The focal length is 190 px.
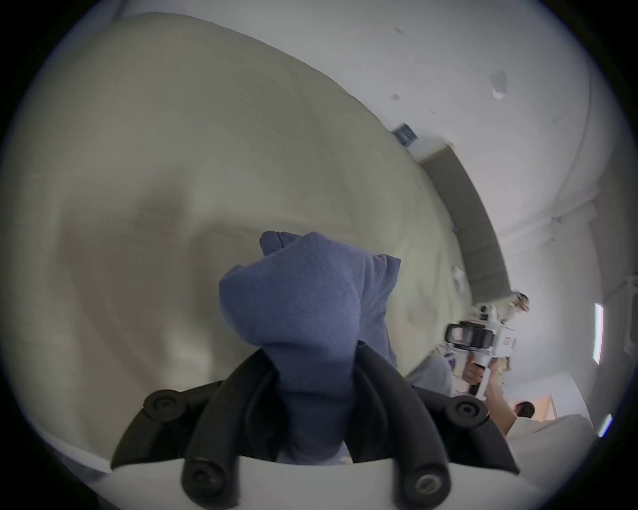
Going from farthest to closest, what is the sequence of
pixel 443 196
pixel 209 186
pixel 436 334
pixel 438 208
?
1. pixel 443 196
2. pixel 438 208
3. pixel 436 334
4. pixel 209 186

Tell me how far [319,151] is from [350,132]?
0.611ft

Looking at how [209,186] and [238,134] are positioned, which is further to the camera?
[238,134]

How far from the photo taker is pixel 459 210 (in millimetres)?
1055

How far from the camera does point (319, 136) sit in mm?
296

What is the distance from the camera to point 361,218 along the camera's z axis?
0.944 feet

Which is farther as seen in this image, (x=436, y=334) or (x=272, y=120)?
(x=436, y=334)

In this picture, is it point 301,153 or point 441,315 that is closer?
point 301,153

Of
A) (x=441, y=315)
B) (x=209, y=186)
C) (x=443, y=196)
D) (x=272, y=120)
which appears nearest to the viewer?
(x=209, y=186)

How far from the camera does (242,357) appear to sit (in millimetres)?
131

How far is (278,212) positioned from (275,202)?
1.2 centimetres

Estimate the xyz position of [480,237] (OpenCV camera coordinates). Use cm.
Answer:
(104.5, -12.1, 93.1)

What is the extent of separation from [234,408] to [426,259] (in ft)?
1.589

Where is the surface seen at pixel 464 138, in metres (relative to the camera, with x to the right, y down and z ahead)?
(1.087, -0.884, 0.955)

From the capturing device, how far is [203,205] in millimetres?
146

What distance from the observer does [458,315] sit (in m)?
0.528

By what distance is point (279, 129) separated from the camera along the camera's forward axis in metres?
0.238

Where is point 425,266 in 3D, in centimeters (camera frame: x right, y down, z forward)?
(25.9, 2.6, 41.3)

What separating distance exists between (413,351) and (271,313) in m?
0.319

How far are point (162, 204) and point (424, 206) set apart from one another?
697 millimetres

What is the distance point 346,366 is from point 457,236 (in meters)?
1.179

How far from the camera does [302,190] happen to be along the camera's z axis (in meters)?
0.227

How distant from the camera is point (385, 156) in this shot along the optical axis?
492mm
